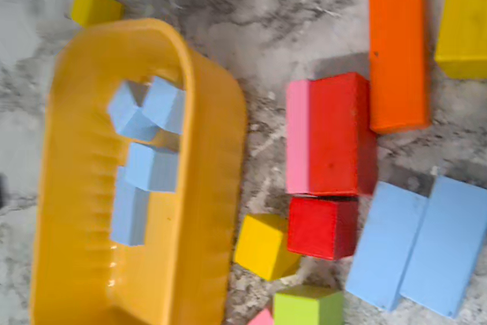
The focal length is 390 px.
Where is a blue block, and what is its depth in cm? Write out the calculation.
Pixel: (461, 206)
Endpoints: (426, 307), (469, 184)
Size in pixels = sqrt((469 - 426)^2 + (307 - 184)^2) = 130 px
Physical size ≈ 6.0 cm
Depth = focal length * physical size / size in pixels = 390 * 6.0 / 130 = 18.0 cm
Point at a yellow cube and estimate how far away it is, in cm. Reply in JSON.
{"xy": [480, 20], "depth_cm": 16.9}
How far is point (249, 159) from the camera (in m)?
0.279
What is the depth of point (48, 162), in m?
0.309
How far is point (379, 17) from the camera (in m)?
0.211
